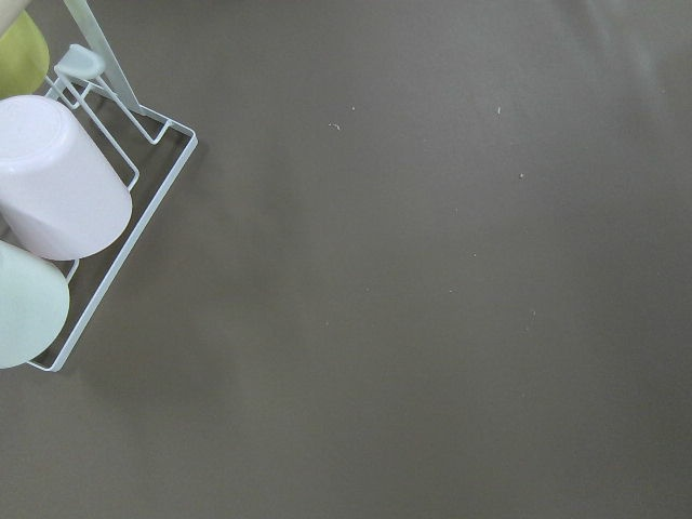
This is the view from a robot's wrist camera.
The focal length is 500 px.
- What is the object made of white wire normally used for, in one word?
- Drying
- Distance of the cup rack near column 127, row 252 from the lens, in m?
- Roughly 0.416 m
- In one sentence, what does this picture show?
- A white wire rack holding pastel-coloured cups stands at the upper left of a mostly bare, dark grey-brown surface with a few tiny specks on it.
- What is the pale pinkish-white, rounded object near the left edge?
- It is an upside-down cup.
